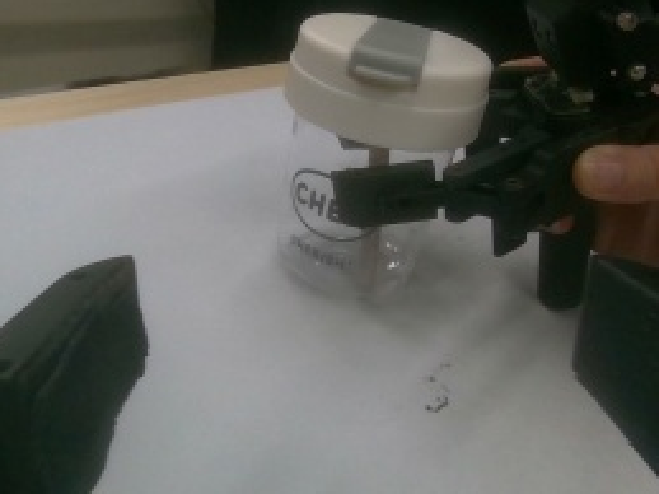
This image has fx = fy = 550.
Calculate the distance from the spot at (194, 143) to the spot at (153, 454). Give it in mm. 243mm.
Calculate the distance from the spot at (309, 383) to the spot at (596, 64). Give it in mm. 162mm.
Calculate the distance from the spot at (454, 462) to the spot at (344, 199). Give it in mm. 105mm.
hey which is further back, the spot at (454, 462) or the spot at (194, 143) The spot at (194, 143).
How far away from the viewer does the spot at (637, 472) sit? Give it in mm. 215mm.
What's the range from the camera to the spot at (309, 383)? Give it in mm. 221mm.
